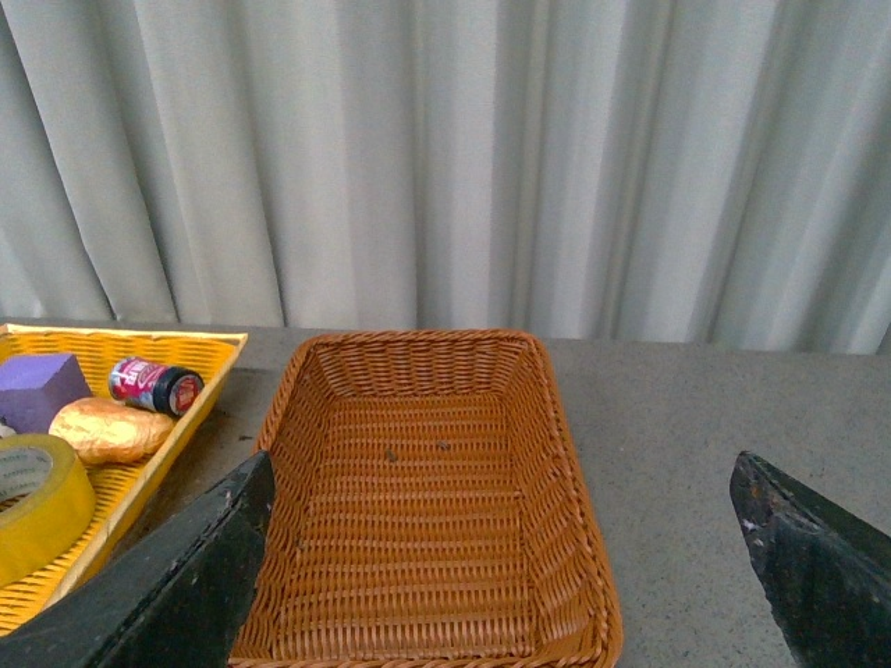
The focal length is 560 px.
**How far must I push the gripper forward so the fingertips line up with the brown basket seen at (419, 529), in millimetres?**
211 millimetres

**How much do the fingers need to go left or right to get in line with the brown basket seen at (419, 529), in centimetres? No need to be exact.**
3 centimetres left

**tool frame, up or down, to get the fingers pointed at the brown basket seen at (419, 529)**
down

